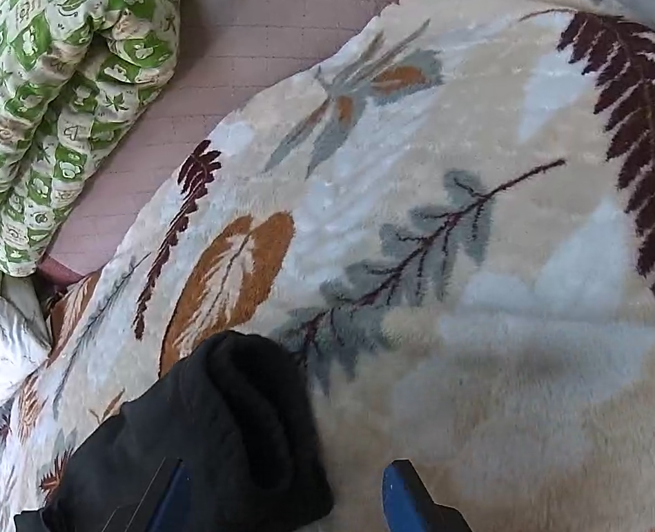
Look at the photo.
Query: Distance of the point at 551,479 from the lens in centimeters? Use a full sentence.
Result: From the viewpoint of this photo, the point at 551,479 is 11.0 centimetres away.
Query: Distance of the point at 190,177 from the lens in centimeters? Use a full sentence.
Result: From the viewpoint of this photo, the point at 190,177 is 44.2 centimetres away.
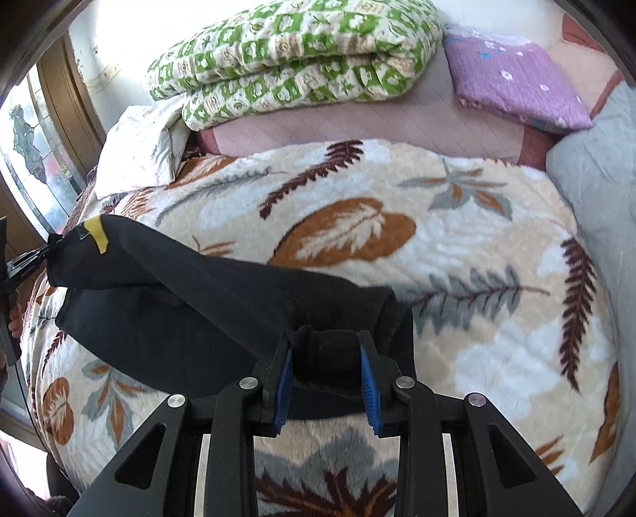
Query: Distance of the point at 431,88 from the lens in centimeters? Use a full sentence.
Result: From the viewpoint of this photo, the point at 431,88 is 27.6 centimetres away.
Query: Distance of the point at 265,249 from the lens in centimeters? Use a full sentence.
Result: From the viewpoint of this photo, the point at 265,249 is 26.6 centimetres away.
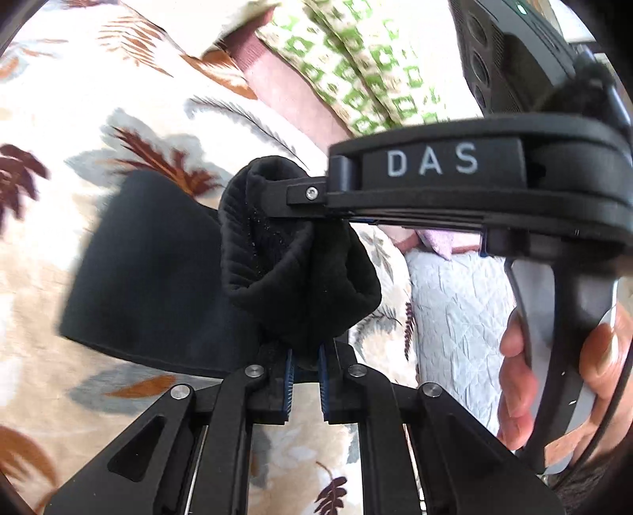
Query: Distance of the point at 150,317 from the lens in centimeters? Use a full sentence.
Result: From the viewpoint of this photo, the point at 150,317 is 10.8 centimetres away.
Query: Distance of the point at 270,149 from the lens in centimeters? Use a full sentence.
Result: From the viewpoint of this photo, the point at 270,149 is 33.5 centimetres away.
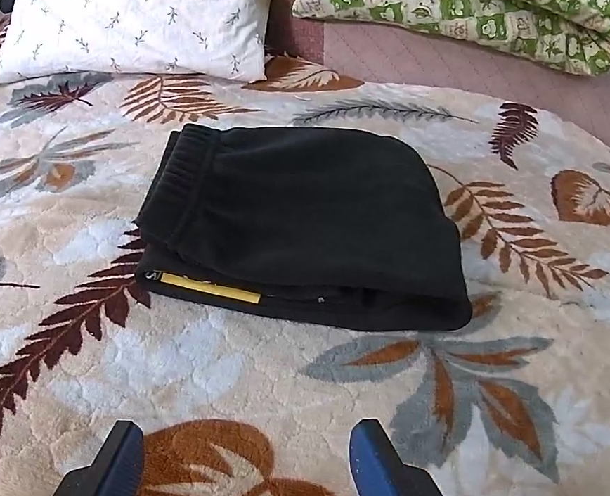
Query: Distance of the point at 173,192 from the lens in centimeters? Use a full sentence.
Result: From the viewpoint of this photo, the point at 173,192 is 22.8 centimetres away.
Query: Distance of the point at 539,41 from the lens in centimeters? Use a full sentence.
Result: From the viewpoint of this photo, the point at 539,41 is 47.9 centimetres away.
